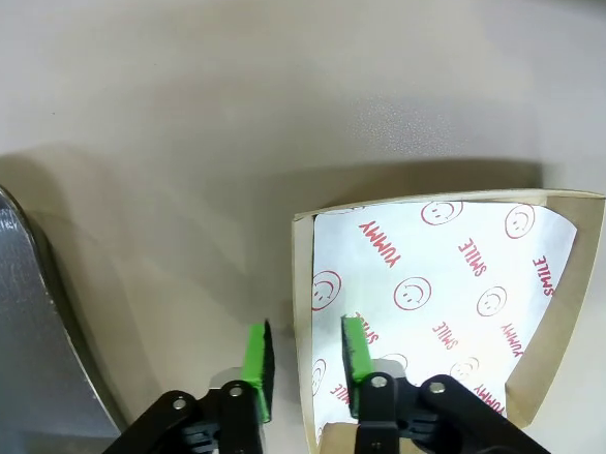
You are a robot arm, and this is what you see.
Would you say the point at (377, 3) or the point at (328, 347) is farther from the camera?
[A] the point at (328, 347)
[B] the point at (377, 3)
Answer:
A
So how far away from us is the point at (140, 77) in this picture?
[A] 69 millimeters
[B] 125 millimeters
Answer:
B
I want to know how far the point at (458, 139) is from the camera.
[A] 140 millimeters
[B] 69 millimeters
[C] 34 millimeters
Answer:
A
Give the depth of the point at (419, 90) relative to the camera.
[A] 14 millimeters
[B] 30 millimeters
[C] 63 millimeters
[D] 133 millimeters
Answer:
D
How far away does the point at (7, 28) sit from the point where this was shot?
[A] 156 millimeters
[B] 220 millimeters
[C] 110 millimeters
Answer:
C
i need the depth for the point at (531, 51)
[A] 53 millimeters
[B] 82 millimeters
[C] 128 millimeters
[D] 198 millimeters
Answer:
C
